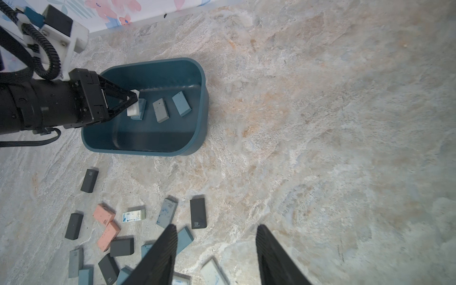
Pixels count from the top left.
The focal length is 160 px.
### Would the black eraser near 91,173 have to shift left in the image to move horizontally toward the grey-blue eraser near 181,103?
no

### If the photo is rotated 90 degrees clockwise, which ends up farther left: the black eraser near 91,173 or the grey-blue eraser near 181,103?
the black eraser

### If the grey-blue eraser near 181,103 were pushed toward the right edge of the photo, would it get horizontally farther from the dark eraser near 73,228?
yes

